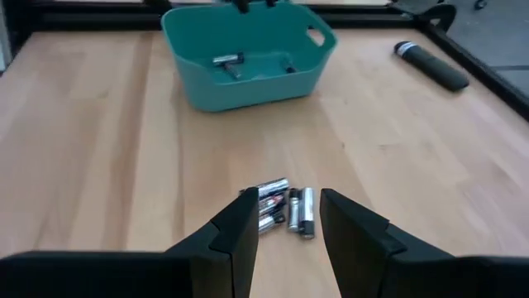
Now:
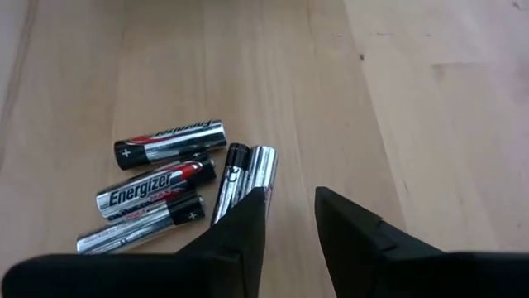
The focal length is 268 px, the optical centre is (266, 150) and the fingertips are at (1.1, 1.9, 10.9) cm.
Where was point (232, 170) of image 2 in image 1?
[293, 200]
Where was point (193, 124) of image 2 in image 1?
[272, 180]
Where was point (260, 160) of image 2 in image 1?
[306, 193]
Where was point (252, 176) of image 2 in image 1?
[304, 201]
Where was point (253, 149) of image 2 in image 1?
[301, 190]
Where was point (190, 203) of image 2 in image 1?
[279, 214]
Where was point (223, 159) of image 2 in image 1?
[288, 195]
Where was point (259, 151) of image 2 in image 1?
[304, 190]
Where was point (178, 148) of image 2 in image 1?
[268, 191]
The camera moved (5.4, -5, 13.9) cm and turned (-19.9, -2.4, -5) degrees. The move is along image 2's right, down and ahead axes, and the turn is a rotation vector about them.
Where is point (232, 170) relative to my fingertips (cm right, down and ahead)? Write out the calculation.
In image 1: (293, 200)
Lens distortion: small
Corrected for the turn = (293, 200) rotated by (19.9, 2.4, 5) degrees = (304, 109)
Disparity in x = 304 - 232 = 72 px
Pixels from centre = 304 - 266 = 38 px
Depth = (focal length * move right - pixels from centre * move ahead) / disparity = (268 * 5.4 - 38 * 13.9) / 72 = (1447.2 - 528.2) / 72 = 919 / 72 = 12.8 cm
Right of the camera = (x - centre x) * depth / focal length = (232 - 266) * 12.8 / 268 = -1.6 cm
Down from the camera = (y - centre y) * depth / focal length = (170 - 150) * 12.8 / 268 = 1.0 cm
From the fingertips = (right, down, depth) - fingertips = (-1.6, 1.0, 12.8) - (1.1, 1.9, 10.9) = (-2.7, -0.9, 1.9) cm
Between the fingers? no
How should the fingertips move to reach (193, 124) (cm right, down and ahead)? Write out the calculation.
In image 1: (272, 180)
Lens distortion: small
Corrected for the turn = (272, 180) rotated by (19.9, 2.4, 5) degrees = (285, 87)
Disparity in x = 285 - 193 = 92 px
Pixels from centre = 285 - 266 = 19 px
Depth = (focal length * move right - pixels from centre * move ahead) / disparity = (268 * 5.4 - 19 * 13.9) / 92 = (1447.2 - 264.1) / 92 = 1183.1 / 92 = 12.9 cm
Right of the camera = (x - centre x) * depth / focal length = (193 - 266) * 12.9 / 268 = -3.5 cm
Down from the camera = (y - centre y) * depth / focal length = (124 - 150) * 12.9 / 268 = -1.3 cm
From the fingertips = (right, down, depth) - fingertips = (-3.5, -1.3, 12.9) - (1.1, 1.9, 10.9) = (-4.6, -3.2, 2.0) cm
Between the fingers? no
